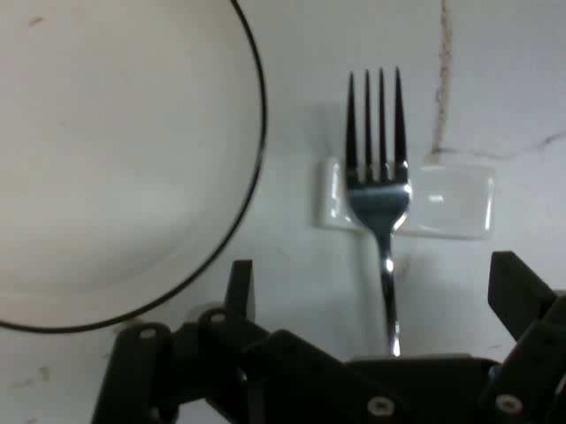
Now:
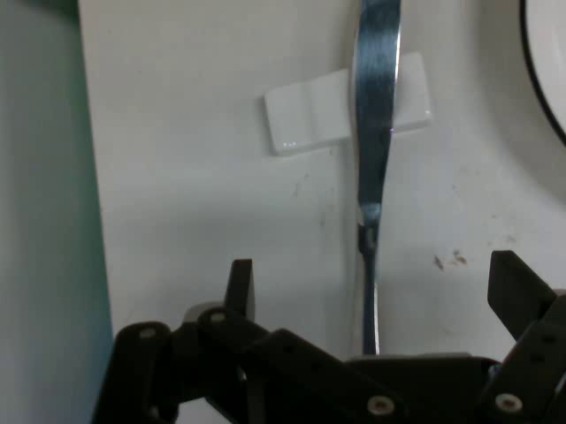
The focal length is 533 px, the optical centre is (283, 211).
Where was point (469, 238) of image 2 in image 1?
out of view
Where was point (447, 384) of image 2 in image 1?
on the gripper
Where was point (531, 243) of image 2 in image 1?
out of view
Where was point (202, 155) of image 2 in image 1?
out of view
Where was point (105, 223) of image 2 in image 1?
out of view
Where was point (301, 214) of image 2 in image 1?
out of view
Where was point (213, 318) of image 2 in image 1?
on the gripper
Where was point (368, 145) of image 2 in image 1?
out of view
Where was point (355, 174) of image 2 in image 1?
out of view
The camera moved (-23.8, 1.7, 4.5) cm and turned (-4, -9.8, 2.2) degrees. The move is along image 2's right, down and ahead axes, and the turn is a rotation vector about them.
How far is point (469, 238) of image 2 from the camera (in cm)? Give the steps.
Match in image 1: out of view, so can't triangulate
Estimated depth ≈ 24.7 cm
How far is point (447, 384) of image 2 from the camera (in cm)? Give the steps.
Match in image 1: it moves with the camera, so can't triangulate
Estimated depth ≈ 10.7 cm
